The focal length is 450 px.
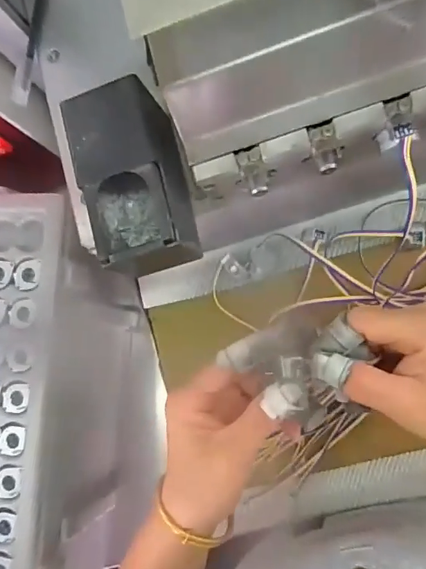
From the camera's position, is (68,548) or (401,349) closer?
(401,349)

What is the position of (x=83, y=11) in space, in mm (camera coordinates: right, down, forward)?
(-103, -218, 378)

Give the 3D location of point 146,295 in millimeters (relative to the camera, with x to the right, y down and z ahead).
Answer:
(-63, 11, 440)

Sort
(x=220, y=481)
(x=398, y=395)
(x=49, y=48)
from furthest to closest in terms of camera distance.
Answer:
(x=49, y=48) → (x=220, y=481) → (x=398, y=395)

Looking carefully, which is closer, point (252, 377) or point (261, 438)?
point (261, 438)

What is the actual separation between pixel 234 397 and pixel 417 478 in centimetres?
22.7

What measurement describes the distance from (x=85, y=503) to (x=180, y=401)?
0.231m

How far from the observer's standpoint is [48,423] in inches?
15.22

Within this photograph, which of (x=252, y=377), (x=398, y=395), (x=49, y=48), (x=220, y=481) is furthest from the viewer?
(x=49, y=48)

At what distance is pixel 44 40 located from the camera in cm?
39.0

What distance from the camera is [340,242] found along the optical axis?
1.402ft

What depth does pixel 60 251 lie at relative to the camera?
396mm

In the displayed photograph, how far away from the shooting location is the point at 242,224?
424 mm

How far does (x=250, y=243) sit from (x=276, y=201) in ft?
0.151

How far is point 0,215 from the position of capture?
0.428m

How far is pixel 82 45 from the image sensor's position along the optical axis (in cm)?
38.3

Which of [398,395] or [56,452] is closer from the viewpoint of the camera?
[398,395]

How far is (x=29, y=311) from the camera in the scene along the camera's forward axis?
0.408 metres

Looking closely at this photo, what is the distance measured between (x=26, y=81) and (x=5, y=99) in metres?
0.031

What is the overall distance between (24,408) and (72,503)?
0.098 metres

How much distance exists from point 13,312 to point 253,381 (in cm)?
24.3

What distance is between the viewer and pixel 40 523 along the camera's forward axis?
0.374 metres

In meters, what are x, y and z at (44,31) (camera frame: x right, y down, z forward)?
(-0.139, -0.208, 0.390)
